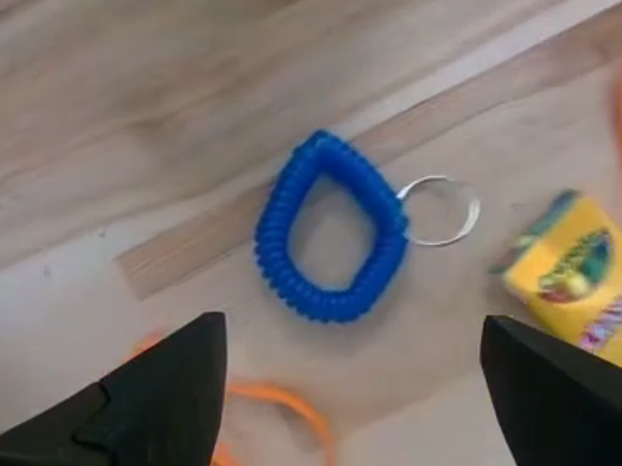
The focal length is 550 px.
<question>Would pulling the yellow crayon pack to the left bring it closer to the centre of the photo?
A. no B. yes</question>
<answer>B. yes</answer>
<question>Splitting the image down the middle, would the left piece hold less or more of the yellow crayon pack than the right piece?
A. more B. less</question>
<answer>B. less</answer>
